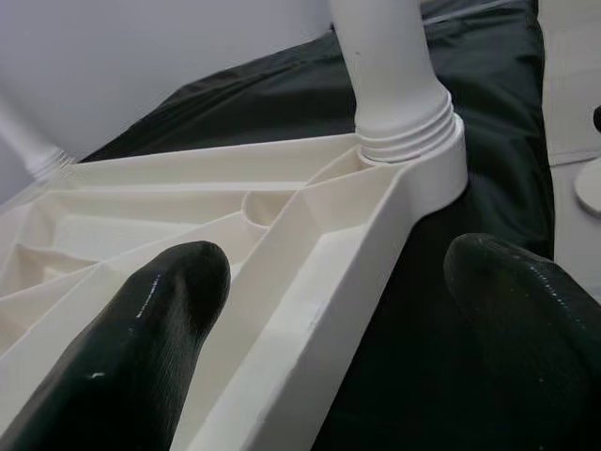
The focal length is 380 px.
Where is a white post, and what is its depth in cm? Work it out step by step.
Location: (40, 157)
Opposite edges: (12, 150), (35, 128)
Size in pixels = √((35 - 12)² + (150 - 128)²) = 32 px
Real size ≈ 4.2 cm
Depth = focal length · real size / size in pixels = 380 · 4.2 / 32 = 49.9 cm
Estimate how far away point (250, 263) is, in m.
0.180
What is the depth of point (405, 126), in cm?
18.7
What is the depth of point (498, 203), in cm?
20.8
